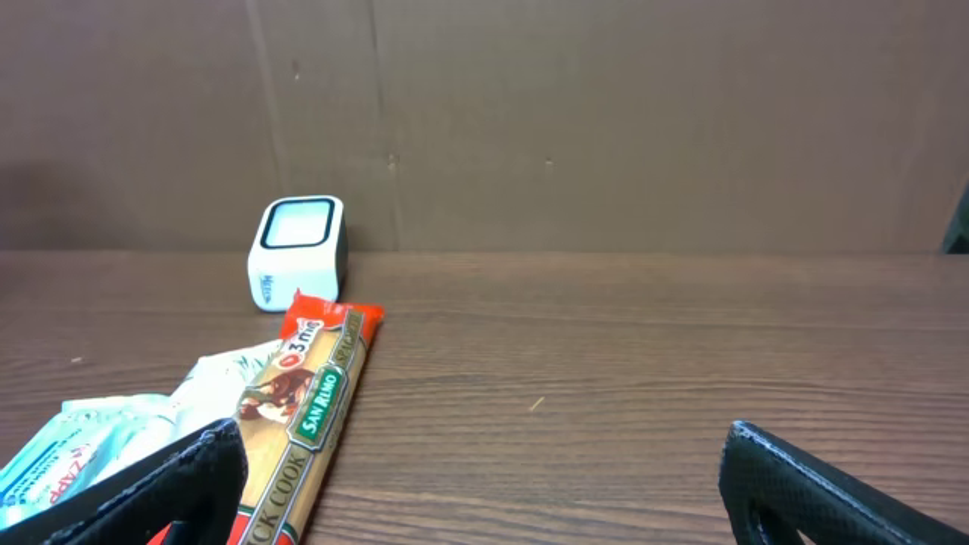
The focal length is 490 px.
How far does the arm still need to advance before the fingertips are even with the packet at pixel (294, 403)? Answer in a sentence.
To be level with the packet at pixel (294, 403), the gripper must still advance 19 centimetres.
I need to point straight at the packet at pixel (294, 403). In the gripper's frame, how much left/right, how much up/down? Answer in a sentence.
To center the packet at pixel (294, 403) on the tool axis, the gripper moves 13 centimetres to the left and 15 centimetres down.
